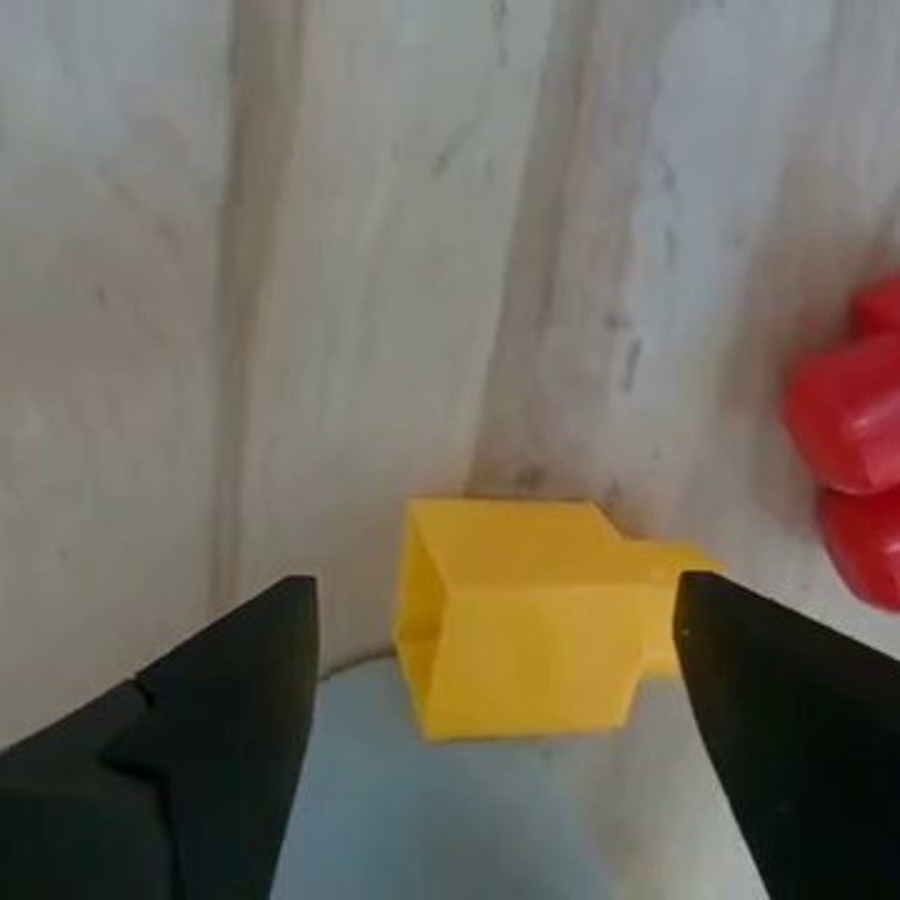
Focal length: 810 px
Input: what in-plane offset gets the end effector aligned with the yellow block located at x=523, y=621 in the wrist cam view
Tell me briefly.
Output: The offset is 0.7 cm right and 1.5 cm down.
Input: What's the approach-axis offset to the yellow block located at x=523, y=621 from the fingertips? Tell me briefly.
Output: The yellow block located at x=523, y=621 is 1.9 cm ahead.
